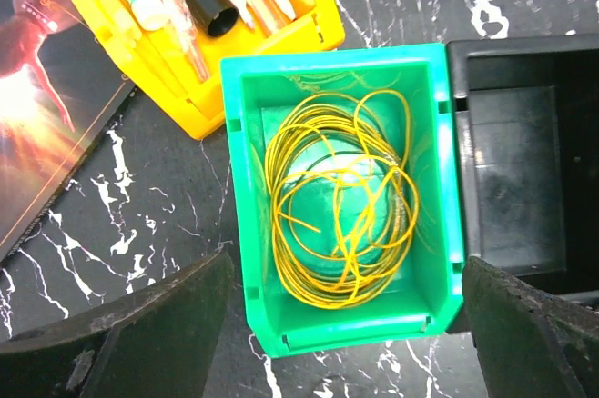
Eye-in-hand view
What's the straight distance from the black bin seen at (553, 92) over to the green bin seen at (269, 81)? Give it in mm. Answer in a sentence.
Measured in 3D, the distance from the black bin seen at (553, 92) to the green bin seen at (269, 81) is 215 millimetres.

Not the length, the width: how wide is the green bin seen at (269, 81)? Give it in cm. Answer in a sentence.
The green bin seen at (269, 81) is approximately 11.9 centimetres in width.

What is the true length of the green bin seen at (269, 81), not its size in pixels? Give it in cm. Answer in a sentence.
The overall length of the green bin seen at (269, 81) works out to 17.6 centimetres.

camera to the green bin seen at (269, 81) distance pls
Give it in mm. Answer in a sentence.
The z-distance from the camera to the green bin seen at (269, 81) is 214 millimetres.

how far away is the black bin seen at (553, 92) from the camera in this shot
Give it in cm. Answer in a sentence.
In this image, the depth of the black bin seen at (553, 92) is roughly 29.5 centimetres.

